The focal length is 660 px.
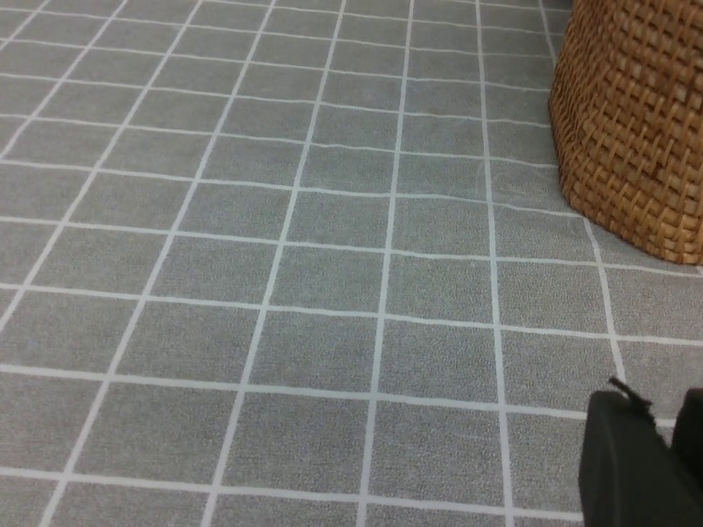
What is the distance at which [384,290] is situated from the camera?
28.6 cm

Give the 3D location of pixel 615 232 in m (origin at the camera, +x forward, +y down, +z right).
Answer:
(0.312, -0.015, 0.127)

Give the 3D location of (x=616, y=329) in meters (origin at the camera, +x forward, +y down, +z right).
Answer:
(0.272, 0.028, 0.112)

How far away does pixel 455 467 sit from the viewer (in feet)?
0.739

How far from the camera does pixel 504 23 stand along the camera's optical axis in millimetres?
486

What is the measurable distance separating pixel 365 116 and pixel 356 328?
0.163m

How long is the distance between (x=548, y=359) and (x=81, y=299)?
19.1 centimetres

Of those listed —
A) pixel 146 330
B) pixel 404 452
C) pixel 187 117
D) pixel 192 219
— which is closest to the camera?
pixel 404 452

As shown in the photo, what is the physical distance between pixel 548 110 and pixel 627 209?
0.395 ft

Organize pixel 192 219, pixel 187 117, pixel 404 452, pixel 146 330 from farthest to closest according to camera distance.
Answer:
pixel 187 117
pixel 192 219
pixel 146 330
pixel 404 452

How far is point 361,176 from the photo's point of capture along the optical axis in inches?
13.65

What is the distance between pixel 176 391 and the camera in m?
0.247

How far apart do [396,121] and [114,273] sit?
18.0cm

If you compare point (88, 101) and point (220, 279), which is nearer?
point (220, 279)

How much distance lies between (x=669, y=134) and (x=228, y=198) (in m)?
0.203

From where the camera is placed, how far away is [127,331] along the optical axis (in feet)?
0.879

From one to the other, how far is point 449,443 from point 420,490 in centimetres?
2.1

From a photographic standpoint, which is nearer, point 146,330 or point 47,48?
point 146,330

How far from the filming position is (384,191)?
0.338 meters

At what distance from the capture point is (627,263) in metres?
0.300

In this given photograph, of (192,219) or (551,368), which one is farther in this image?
(192,219)

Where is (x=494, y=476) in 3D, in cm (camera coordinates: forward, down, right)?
(22.3, 7.3, 4.9)

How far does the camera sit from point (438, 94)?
0.409 m
